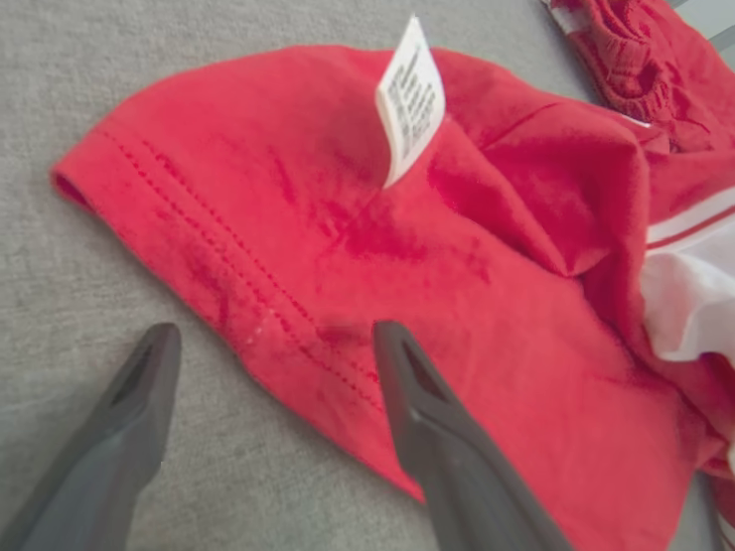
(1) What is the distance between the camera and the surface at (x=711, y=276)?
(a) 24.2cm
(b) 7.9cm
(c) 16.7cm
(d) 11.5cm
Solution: c
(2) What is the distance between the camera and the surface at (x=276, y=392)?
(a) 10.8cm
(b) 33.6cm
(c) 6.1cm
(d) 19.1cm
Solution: a
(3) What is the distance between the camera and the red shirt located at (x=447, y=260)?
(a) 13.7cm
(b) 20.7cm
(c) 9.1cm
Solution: a
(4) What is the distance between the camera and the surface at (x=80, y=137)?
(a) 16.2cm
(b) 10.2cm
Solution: b
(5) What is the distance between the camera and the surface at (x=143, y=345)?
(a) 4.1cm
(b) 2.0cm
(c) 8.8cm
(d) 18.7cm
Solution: c
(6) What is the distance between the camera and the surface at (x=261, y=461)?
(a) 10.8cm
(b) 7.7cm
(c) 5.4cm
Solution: a
